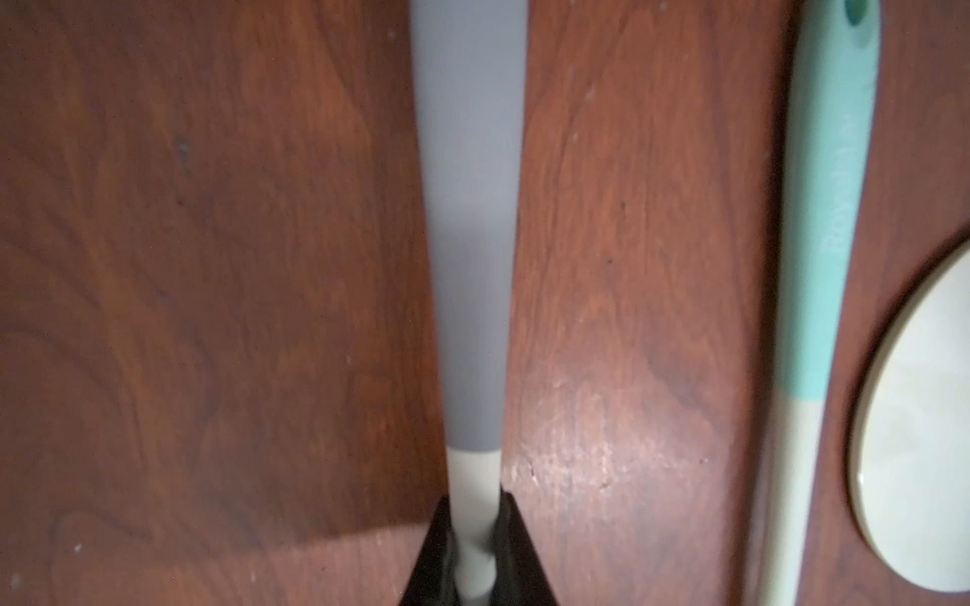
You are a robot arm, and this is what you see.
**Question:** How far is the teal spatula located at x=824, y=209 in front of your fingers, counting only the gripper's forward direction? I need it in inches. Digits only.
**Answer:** 1.2

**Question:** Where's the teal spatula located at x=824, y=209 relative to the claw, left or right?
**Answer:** right

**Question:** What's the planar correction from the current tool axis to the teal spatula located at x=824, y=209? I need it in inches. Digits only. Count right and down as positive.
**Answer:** (3.7, -2.8)

